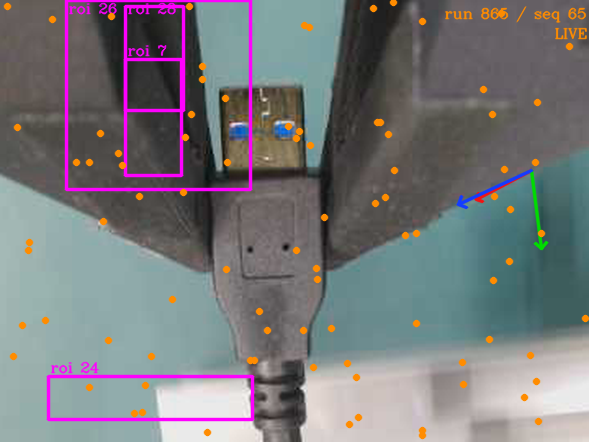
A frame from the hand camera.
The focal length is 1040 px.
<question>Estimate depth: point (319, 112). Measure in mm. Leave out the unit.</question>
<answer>224</answer>
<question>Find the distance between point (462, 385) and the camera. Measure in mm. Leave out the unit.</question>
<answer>188</answer>
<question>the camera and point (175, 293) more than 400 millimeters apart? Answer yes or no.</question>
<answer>no</answer>
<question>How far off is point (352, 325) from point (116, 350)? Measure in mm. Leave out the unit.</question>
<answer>53</answer>
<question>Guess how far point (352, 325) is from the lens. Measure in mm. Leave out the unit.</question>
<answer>221</answer>
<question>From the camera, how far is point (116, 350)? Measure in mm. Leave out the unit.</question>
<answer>230</answer>
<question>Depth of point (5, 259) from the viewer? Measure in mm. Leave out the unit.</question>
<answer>235</answer>
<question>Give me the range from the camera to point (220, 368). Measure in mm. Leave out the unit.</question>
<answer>226</answer>
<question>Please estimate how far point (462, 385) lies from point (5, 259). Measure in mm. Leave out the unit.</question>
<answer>109</answer>
